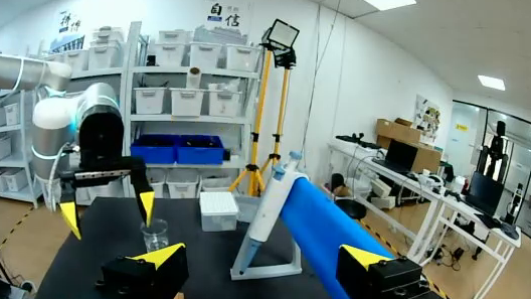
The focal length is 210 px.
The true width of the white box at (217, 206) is 10 centimetres.
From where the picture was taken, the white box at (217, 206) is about 60 centimetres away.
